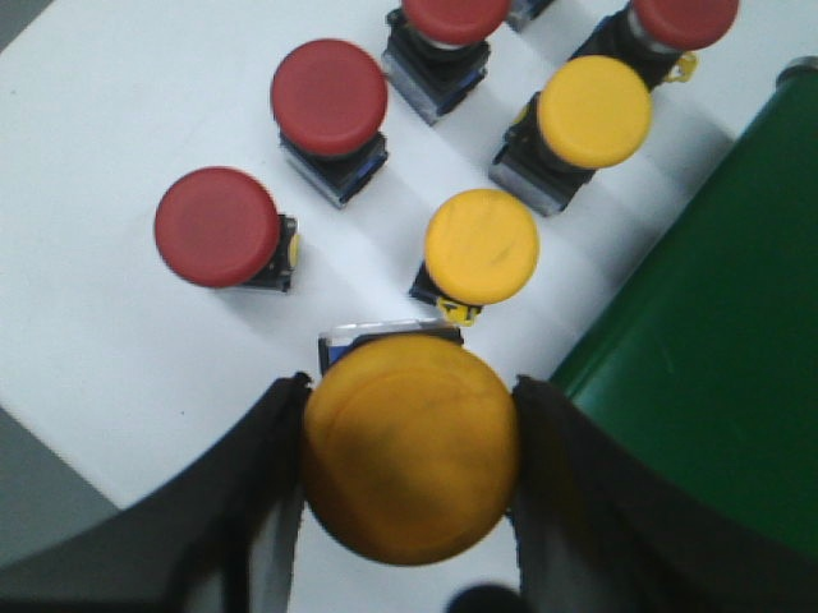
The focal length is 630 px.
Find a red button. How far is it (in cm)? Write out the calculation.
Position in the image: (217, 222)
Edges: (155, 227), (279, 227)
Apparent size = 279 − 155 = 124 px
Physical size ≈ 3.8 cm
Depth = focal length × physical size / apparent size = 630 × 3.8 / 124 = 19.3 cm
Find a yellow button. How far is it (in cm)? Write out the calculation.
Position in the image: (410, 459)
Edges: (410, 335), (410, 563)
Apparent size = 563 − 335 = 228 px
Physical size ≈ 3.7 cm
Depth = focal length × physical size / apparent size = 630 × 3.7 / 228 = 10.2 cm
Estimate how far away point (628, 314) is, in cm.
21.4
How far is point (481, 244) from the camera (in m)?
0.21
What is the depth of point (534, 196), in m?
0.27
